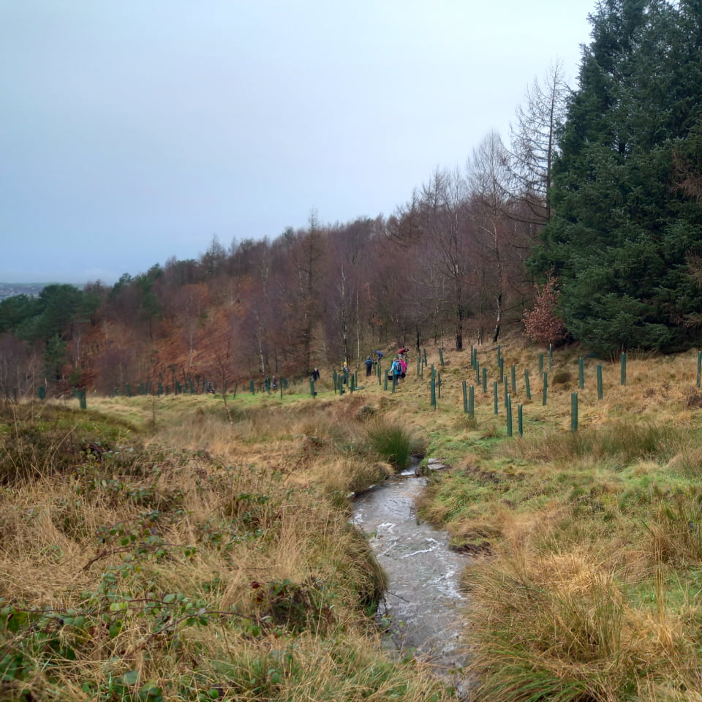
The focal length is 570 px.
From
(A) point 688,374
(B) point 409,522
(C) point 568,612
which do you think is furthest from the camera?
(A) point 688,374

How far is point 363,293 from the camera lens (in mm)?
39000

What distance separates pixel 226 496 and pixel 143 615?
2960mm

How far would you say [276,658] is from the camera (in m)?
3.38

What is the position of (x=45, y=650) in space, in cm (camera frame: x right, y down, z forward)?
(-176, 173, 330)

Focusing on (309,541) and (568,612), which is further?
(309,541)

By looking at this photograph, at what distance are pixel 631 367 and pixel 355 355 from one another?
21947 mm

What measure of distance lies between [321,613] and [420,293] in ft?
89.5

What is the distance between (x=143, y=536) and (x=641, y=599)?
403 cm

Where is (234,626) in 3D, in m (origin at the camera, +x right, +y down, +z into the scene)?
(-0.79, 1.86, 3.85)

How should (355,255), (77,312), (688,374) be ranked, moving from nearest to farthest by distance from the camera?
(688,374) < (355,255) < (77,312)

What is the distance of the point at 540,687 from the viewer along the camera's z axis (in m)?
3.53

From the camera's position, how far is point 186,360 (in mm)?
57344

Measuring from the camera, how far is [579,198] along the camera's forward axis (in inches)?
752

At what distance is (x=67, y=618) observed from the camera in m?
3.26

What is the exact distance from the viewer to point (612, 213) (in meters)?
18.3

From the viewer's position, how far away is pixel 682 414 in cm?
1066

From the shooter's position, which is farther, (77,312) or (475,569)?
(77,312)

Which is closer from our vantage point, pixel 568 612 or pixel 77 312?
pixel 568 612

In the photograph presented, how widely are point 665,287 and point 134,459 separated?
15.9m

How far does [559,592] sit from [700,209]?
52.0 feet

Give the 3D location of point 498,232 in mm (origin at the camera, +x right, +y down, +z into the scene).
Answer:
(6947, -5602, 26953)

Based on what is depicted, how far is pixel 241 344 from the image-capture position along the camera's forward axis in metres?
39.8
